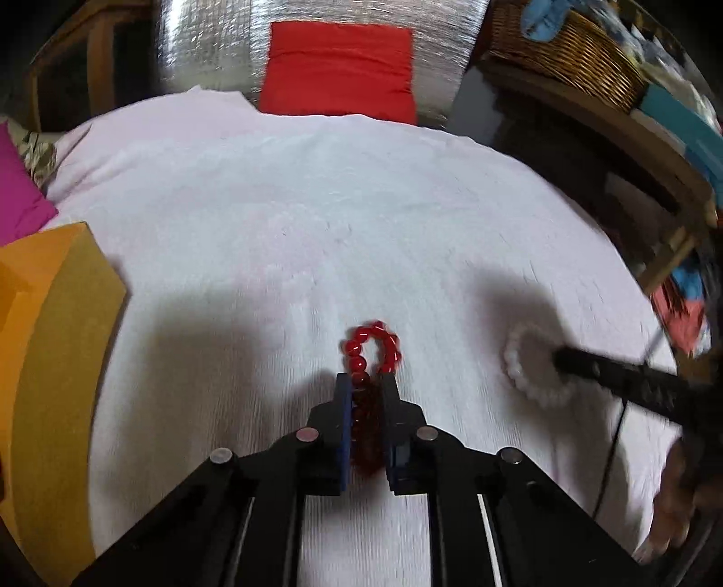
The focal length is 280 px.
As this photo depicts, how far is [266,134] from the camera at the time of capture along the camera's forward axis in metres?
0.346

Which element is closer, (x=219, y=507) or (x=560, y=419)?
(x=219, y=507)

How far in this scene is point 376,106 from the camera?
543 millimetres

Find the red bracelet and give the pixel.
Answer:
[372, 350]

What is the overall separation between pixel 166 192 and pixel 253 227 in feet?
0.475

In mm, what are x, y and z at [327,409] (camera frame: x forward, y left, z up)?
(94, 12, -35)

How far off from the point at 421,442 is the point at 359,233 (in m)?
0.167

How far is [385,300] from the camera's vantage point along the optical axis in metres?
0.172

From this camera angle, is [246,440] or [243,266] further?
[243,266]

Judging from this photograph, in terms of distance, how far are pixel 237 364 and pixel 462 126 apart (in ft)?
3.466

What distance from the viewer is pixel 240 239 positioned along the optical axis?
0.188 metres

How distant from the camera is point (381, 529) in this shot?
0.095 meters

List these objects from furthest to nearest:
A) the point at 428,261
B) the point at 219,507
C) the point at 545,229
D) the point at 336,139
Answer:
the point at 336,139 → the point at 545,229 → the point at 428,261 → the point at 219,507

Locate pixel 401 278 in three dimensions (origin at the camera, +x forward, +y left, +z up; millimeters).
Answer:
(186, -27, 21)

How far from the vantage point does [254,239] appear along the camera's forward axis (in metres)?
0.190

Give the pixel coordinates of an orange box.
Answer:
(54, 343)

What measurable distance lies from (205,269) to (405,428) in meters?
0.163

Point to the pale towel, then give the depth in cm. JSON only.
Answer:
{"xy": [316, 203], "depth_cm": 22.5}

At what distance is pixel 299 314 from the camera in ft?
0.517

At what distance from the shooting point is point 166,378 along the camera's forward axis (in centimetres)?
12.3
